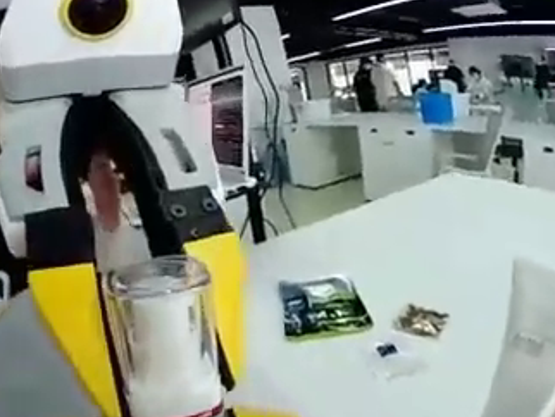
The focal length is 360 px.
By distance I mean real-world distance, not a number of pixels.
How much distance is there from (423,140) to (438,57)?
3.676m

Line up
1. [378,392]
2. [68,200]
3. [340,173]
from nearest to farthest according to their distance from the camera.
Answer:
[68,200] < [378,392] < [340,173]

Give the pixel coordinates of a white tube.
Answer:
[524, 374]

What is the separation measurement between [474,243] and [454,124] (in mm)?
2279

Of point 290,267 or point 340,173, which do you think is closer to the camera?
point 290,267

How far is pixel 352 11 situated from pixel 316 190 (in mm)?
3204

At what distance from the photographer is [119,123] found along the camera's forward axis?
0.139 m

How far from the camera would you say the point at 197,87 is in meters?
0.906

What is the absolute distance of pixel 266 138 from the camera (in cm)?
448.7

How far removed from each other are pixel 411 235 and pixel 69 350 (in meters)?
0.726

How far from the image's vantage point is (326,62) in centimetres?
562.4

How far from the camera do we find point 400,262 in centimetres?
61.3

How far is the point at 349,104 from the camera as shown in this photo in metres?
4.675

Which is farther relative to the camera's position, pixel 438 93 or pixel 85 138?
pixel 438 93

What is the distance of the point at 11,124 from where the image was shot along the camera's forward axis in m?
0.112

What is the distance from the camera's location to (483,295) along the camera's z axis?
0.475 metres

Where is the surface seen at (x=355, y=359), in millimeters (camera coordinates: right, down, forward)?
(99, 170, 393)

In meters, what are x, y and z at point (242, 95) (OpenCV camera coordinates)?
(-0.063, -0.231, 0.718)
